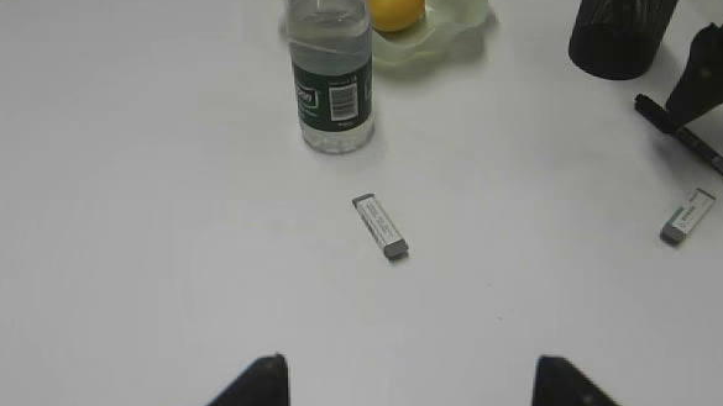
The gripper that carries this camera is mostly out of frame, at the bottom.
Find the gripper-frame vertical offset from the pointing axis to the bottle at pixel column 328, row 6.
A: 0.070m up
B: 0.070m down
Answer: A
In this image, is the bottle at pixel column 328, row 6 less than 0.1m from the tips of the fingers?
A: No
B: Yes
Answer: A
